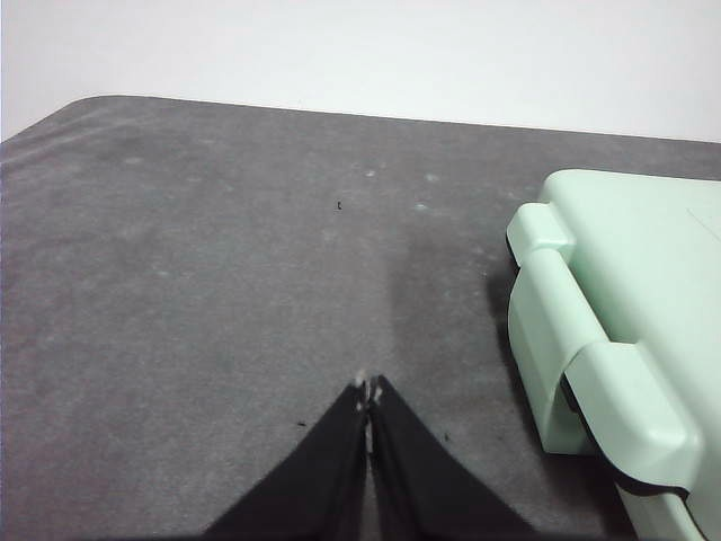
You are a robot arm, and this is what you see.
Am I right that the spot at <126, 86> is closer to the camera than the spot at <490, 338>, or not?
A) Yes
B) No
B
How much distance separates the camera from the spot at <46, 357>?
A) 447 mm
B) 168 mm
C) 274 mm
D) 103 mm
C
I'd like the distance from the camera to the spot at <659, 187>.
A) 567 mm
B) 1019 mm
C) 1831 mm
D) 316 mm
D
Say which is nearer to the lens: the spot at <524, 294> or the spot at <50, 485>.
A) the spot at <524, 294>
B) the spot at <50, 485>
B
